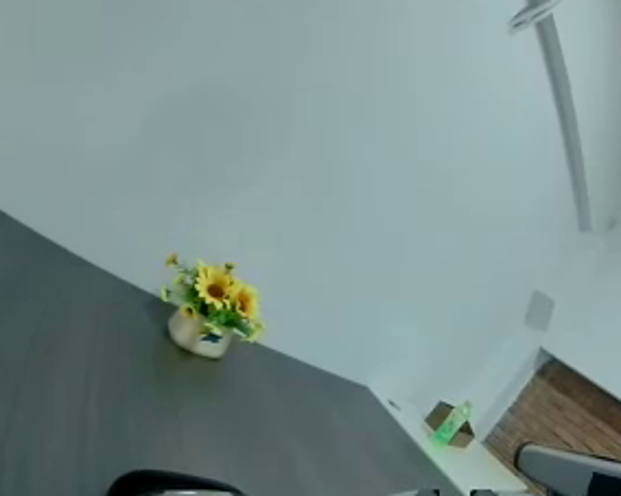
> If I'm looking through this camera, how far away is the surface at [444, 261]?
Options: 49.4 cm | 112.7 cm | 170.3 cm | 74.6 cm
112.7 cm
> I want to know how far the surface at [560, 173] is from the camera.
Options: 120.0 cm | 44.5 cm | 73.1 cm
120.0 cm
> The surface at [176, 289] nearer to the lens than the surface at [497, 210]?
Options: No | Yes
Yes
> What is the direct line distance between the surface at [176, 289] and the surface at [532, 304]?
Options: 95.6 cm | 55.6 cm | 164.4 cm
164.4 cm
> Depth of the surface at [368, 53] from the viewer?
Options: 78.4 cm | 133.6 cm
78.4 cm
